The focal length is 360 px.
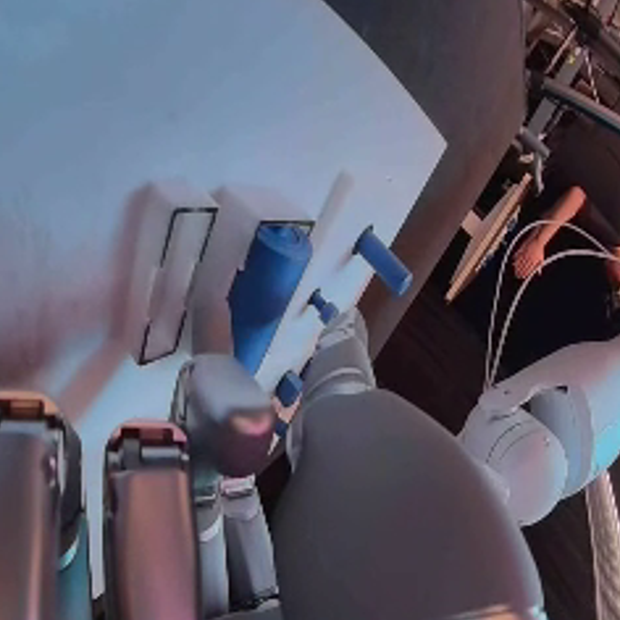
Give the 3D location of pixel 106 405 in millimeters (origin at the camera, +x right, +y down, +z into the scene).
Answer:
(-90, 31, 138)

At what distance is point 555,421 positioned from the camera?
274 millimetres

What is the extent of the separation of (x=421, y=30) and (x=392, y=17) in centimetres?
3.4

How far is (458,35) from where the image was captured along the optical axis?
0.208 metres

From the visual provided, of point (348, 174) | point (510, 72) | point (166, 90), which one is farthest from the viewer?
point (510, 72)

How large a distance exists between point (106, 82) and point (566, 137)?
1726 millimetres

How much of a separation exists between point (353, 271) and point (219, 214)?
18.1 centimetres

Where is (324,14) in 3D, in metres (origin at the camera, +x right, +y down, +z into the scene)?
(0.007, -0.089, 0.119)

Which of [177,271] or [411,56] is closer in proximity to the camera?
[177,271]

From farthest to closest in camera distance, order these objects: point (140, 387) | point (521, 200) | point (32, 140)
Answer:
point (521, 200) > point (140, 387) > point (32, 140)

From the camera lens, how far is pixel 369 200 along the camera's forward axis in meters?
0.239

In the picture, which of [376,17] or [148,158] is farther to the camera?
[376,17]

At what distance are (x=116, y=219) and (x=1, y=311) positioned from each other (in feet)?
0.135

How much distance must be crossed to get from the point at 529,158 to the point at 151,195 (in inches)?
58.86

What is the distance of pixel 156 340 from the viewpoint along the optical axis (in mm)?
130

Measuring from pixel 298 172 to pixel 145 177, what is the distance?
0.254 ft

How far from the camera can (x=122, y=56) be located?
75 millimetres

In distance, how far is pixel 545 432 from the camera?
0.257 metres

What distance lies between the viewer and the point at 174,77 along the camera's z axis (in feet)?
0.295

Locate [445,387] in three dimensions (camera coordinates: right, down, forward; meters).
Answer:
(0.764, 0.326, 1.892)

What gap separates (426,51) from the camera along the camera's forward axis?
19.2 cm

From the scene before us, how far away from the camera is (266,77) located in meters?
0.116

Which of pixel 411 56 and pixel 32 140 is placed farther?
pixel 411 56
